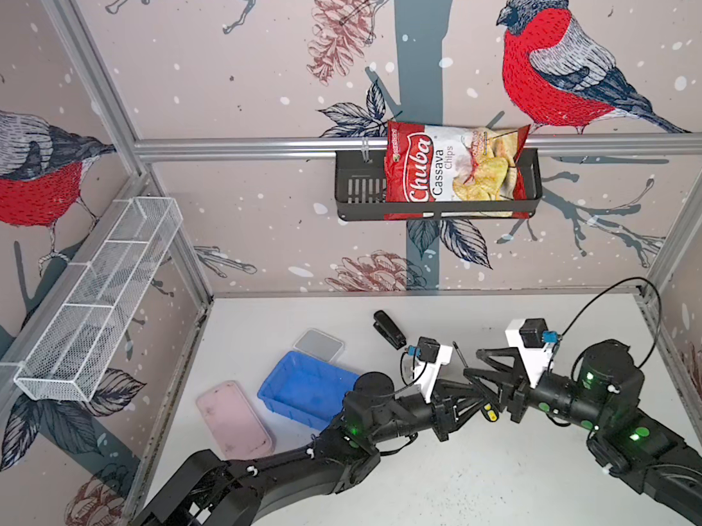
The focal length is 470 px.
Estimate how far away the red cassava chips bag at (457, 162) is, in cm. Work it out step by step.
Opposite edges: (456, 200), (458, 125)
Physical size ≈ 13.4 cm
Apparent size = √((458 - 456)² + (200 - 125)²) = 75 px
Distance from the camera = focal length × physical size / apparent size = 470 × 13.4 / 75 = 84.0 cm
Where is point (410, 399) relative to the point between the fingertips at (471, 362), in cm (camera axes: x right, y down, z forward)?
-9.3, 5.5, -0.3
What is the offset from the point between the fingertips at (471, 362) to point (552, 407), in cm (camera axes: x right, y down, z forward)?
9.9, 5.5, -7.7
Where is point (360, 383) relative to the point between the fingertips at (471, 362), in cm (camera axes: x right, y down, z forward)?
-16.2, 2.4, -6.7
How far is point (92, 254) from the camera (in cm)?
79.9
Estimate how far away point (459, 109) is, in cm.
92.8
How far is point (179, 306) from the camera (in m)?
1.169
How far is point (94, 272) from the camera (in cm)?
79.2
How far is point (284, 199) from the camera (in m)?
1.063
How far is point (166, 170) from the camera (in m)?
0.992
